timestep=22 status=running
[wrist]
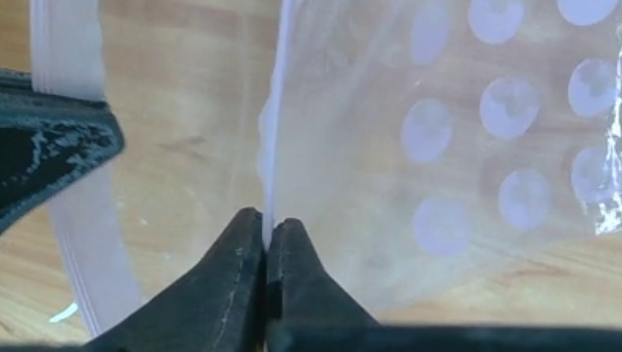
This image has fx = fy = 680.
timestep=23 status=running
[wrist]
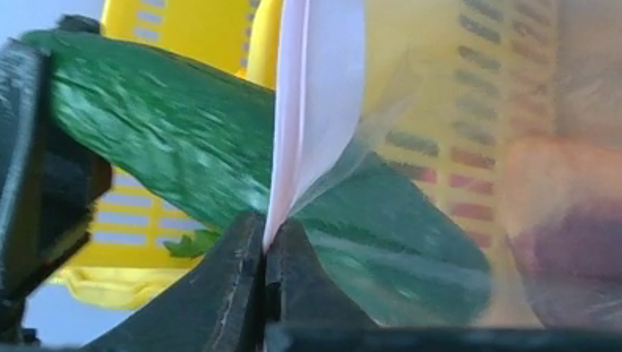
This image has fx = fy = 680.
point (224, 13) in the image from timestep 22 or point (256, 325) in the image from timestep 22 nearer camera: Point (256, 325) in the image from timestep 22
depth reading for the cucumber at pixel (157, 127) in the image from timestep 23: 19.3 centimeters
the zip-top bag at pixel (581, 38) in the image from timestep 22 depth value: 31.1 centimeters
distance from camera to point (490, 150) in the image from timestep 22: 31.9 centimeters
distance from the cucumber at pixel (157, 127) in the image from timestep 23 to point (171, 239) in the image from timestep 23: 37.6 centimeters
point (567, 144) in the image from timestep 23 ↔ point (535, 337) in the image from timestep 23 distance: 31.0 centimeters
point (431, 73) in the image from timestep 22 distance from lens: 32.1 centimeters
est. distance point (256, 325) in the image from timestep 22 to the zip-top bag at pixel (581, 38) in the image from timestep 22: 26.3 centimeters
